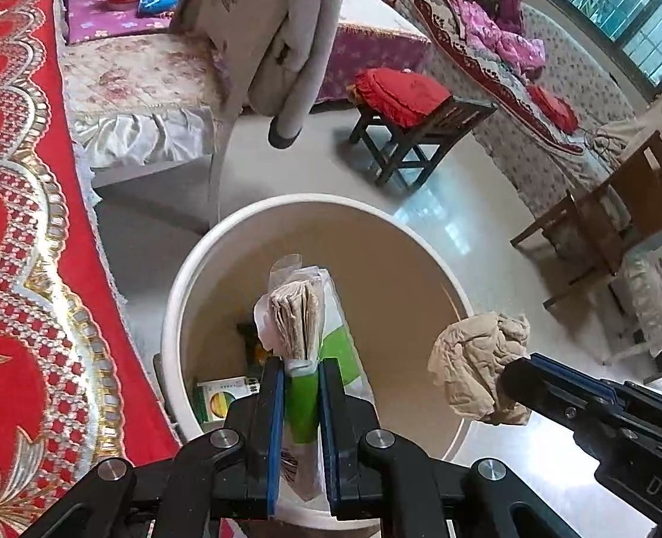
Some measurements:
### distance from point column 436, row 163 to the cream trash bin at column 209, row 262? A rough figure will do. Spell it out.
One thousand three hundred sixty millimetres.

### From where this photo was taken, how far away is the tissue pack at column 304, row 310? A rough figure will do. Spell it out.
One hundred twelve millimetres.

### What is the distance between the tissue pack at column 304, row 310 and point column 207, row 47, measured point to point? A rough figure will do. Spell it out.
Eight hundred ninety-five millimetres.

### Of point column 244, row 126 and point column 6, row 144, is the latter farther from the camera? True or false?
False.

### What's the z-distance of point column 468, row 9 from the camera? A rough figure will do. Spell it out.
One thousand seven hundred thirty-nine millimetres.

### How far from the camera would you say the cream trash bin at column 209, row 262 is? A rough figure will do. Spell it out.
Two hundred fifty-nine millimetres.

